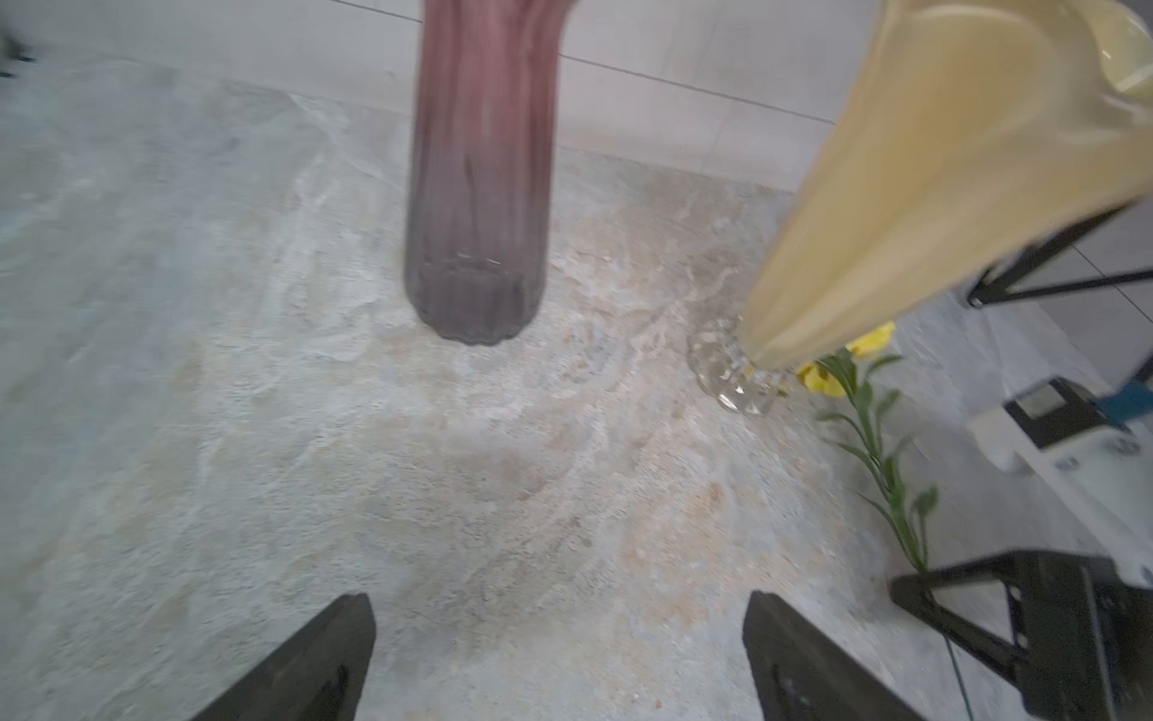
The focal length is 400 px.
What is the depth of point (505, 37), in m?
0.157
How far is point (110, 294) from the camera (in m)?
0.253
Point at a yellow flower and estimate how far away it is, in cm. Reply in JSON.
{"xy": [814, 377], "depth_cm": 34.3}
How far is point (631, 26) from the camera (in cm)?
39.2
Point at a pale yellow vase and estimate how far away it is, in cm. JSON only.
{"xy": [991, 139], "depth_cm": 14.5}
